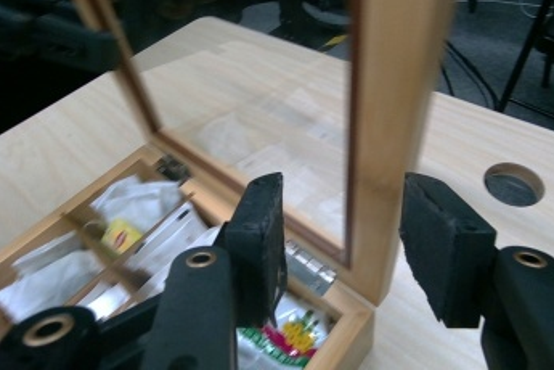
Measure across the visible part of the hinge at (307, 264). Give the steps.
Real size ~ 1.5 cm
Edge pixels: (297, 278), (313, 257)
Size in pixels = sqrt((313 - 297)**2 + (278 - 257)**2) = 26 px
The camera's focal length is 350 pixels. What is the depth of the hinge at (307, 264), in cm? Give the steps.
Depth = focal length * real size / size in pixels = 350 * 1.5 / 26 = 20.2 cm
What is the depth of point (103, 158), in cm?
40.0
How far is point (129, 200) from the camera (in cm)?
25.6
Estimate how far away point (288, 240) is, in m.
0.214
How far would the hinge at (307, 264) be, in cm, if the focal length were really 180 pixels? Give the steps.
Depth = focal length * real size / size in pixels = 180 * 1.5 / 26 = 10.4 cm
